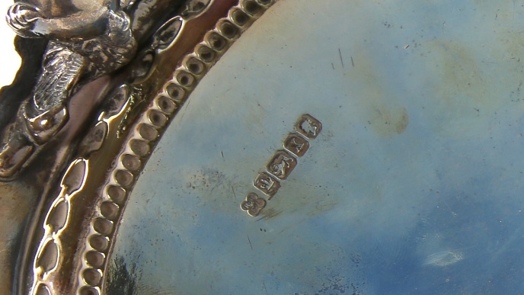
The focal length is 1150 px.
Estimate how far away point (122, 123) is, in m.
0.216
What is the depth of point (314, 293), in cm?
22.1
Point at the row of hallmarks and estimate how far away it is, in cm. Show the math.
Pixel: (282, 164)
Opposite edges: (247, 213), (314, 117)
Apparent span = sqrt((314 - 247)^2 + (213 - 117)^2) = 117 px
Real span ≈ 2.2 cm
Depth = focal length * real span / apparent span = 1150 * 2.2 / 117 = 21.6 cm
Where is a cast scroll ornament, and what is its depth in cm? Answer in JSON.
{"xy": [75, 24], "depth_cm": 21.0}
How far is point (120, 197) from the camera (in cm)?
21.5
